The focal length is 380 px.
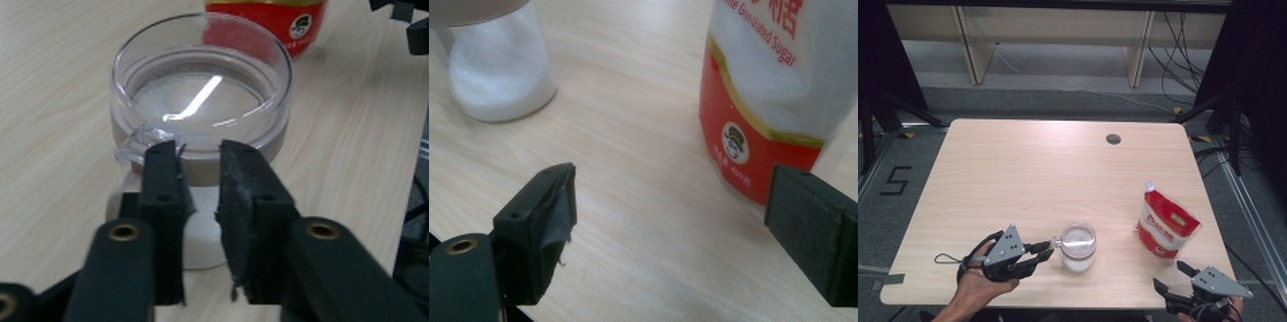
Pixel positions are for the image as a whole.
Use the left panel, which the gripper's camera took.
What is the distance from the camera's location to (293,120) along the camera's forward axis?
1.003 ft

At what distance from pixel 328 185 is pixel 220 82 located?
12.1 cm

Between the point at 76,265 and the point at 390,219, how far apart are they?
0.19m

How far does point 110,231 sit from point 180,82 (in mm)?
121

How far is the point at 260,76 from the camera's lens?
0.594 feet

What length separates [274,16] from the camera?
30.9 centimetres

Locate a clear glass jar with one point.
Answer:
[201,94]

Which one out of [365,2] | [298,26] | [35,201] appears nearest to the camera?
[35,201]

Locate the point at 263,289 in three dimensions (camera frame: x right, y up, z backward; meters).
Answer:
(0.010, -0.028, -0.085)

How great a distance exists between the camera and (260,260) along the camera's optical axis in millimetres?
83

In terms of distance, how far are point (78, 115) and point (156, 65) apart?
137mm

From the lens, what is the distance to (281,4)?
11.97 inches

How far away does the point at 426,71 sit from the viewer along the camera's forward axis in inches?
14.40

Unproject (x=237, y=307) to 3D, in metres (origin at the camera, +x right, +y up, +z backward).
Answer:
(0.011, -0.076, -0.201)

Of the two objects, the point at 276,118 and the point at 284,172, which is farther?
the point at 284,172

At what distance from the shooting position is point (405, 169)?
0.28 meters

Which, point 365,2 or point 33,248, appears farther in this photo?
point 365,2

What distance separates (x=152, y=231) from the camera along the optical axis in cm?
7.3
